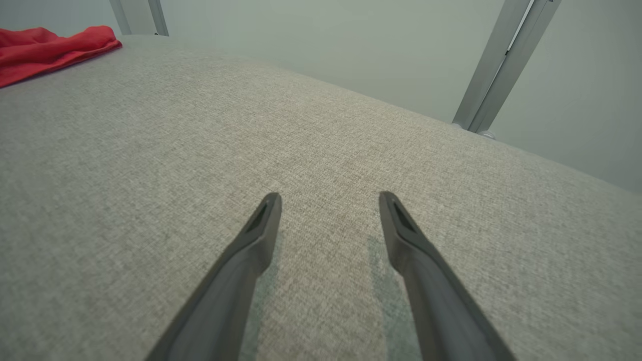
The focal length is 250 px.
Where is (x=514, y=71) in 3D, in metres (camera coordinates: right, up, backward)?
(0.331, 0.183, -0.415)

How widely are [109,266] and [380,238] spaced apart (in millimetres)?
120

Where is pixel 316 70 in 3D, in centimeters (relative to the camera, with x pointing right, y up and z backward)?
(-1.3, 27.1, -62.5)

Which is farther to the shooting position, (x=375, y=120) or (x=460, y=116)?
(x=460, y=116)

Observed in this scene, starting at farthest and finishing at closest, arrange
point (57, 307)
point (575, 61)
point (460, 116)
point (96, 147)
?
1. point (460, 116)
2. point (575, 61)
3. point (96, 147)
4. point (57, 307)

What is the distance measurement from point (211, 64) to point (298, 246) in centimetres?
27.3

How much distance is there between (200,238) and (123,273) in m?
0.03

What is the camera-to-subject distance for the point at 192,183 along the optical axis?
13.9cm

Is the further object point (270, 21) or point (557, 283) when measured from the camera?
point (270, 21)

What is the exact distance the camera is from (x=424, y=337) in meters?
0.06

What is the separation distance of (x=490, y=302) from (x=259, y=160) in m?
0.14

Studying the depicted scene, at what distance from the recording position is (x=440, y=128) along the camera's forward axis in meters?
0.20

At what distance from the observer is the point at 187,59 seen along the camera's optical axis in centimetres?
30.4

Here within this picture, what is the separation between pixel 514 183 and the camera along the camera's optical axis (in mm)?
158

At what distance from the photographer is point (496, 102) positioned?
1.505 feet

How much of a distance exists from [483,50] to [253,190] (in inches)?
19.26

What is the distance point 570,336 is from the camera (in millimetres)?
91

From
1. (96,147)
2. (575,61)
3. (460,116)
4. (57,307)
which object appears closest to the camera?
(57,307)

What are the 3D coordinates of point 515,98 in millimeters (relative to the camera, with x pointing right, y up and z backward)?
(348, 144, -437)

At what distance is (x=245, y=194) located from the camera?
136 millimetres

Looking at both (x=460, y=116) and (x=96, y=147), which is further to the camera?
(x=460, y=116)

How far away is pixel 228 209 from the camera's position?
0.13 metres

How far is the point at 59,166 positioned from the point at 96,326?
0.378ft
